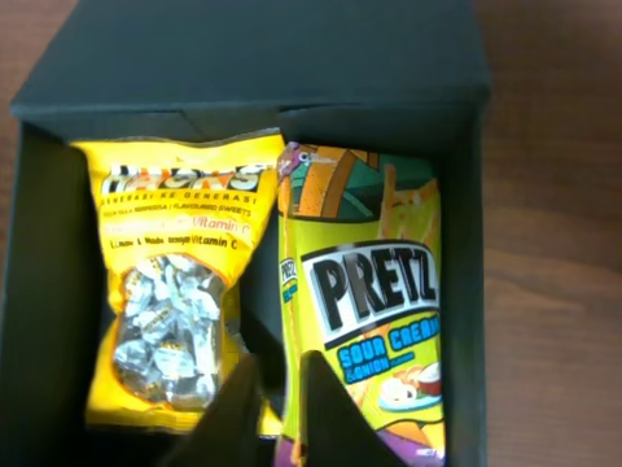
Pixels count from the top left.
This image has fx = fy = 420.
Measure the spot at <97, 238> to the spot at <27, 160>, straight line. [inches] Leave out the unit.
2.3
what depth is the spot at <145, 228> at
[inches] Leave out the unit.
8.2
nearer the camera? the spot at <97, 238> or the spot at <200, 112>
spot at <200, 112>
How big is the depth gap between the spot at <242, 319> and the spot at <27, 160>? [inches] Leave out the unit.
1.8
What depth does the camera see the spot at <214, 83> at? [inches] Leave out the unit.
6.9
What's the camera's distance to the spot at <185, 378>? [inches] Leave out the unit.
7.7
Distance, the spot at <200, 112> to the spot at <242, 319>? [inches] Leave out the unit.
4.3
